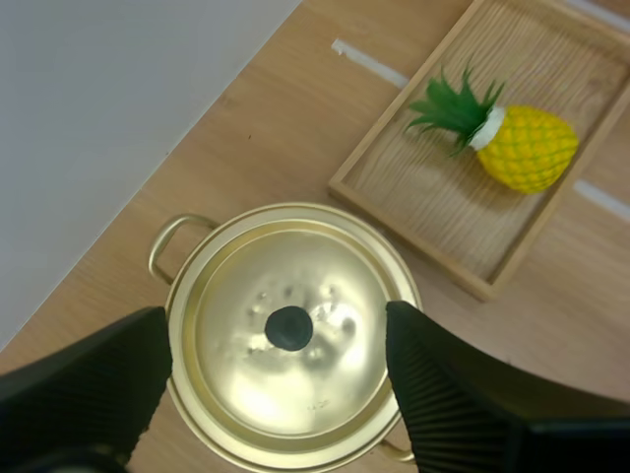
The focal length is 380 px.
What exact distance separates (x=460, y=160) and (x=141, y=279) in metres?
0.296

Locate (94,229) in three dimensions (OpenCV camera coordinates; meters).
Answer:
(-0.202, -0.006, 0.338)

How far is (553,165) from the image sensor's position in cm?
27.2

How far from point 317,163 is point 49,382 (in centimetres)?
29.8

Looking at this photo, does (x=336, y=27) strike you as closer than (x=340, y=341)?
No

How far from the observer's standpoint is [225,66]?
14.02 inches

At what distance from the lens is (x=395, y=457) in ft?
0.938

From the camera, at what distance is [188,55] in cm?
31.4

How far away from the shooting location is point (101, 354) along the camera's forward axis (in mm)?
84

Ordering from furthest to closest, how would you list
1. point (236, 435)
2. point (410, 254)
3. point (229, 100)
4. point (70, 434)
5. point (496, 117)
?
point (229, 100), point (410, 254), point (496, 117), point (236, 435), point (70, 434)

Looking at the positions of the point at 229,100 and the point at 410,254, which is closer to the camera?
the point at 410,254

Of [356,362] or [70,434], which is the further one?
[356,362]

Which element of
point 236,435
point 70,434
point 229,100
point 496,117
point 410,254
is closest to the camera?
point 70,434

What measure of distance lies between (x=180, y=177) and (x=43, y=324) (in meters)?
0.174

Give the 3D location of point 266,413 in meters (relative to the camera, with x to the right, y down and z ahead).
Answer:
(-0.035, 0.111, 0.237)

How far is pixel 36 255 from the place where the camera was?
0.994ft

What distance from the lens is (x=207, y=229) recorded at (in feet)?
1.118

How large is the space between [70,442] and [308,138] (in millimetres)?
312

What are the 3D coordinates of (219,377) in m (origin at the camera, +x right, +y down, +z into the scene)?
(-0.065, 0.091, 0.242)

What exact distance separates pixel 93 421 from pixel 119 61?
10.34 inches

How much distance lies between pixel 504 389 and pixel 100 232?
367mm

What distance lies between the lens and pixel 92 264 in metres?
0.340

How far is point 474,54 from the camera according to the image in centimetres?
35.2
